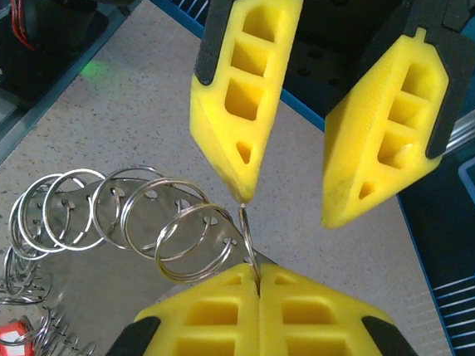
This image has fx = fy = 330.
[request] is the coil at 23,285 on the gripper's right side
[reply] nope
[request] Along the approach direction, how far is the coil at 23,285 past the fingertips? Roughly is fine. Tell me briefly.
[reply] 4 inches or so.
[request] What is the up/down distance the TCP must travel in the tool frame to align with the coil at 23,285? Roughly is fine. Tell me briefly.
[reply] Target offset 4 inches down.
